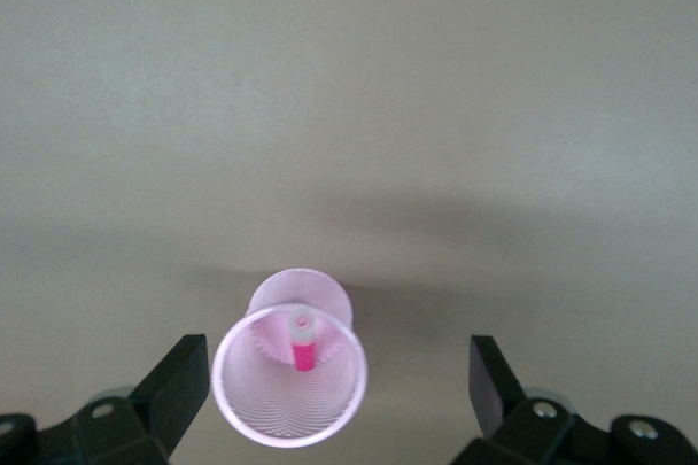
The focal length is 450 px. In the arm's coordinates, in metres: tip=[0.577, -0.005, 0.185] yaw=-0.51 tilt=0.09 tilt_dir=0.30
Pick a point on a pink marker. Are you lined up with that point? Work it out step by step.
Pink marker: at (301, 318)
Where the gripper would land: (339, 267)
Error right in the picture: about -0.022 m
Error up in the picture: about -0.008 m
Picture right, in the arm's axes = (cos(yaw), sin(yaw)) = (cos(-0.51), sin(-0.51)) = (0.873, -0.488)
Picture up, in the arm's axes = (-sin(yaw), cos(yaw)) = (0.488, 0.873)
Move = error right * picture right + error up * picture up = -0.022 * (0.873, -0.488) + (-0.008) * (0.488, 0.873) = (-0.023, 0.004) m
Goal = tip + move = (0.577, -0.005) + (-0.023, 0.004) = (0.554, -0.001) m
Length of the move = sqrt((-0.023)^2 + 0.004^2) = 0.023 m
Lined up (within 0.02 m)? 0.023 >= 0.02, so no
